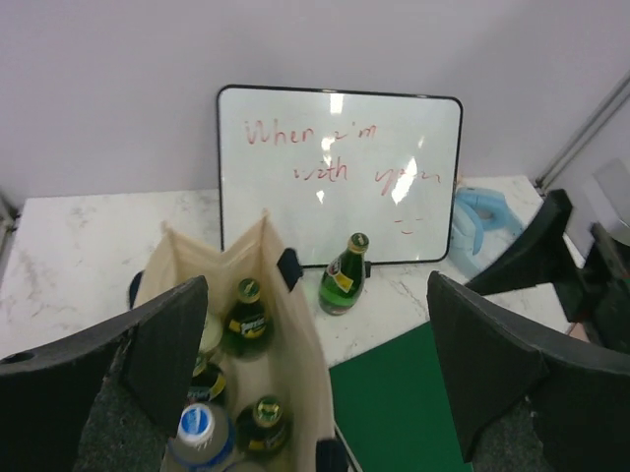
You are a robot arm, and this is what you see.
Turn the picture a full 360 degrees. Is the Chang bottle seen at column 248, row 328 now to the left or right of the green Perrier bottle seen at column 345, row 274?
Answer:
left
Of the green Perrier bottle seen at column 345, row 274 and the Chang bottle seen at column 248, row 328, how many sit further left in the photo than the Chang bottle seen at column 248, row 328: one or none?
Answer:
none
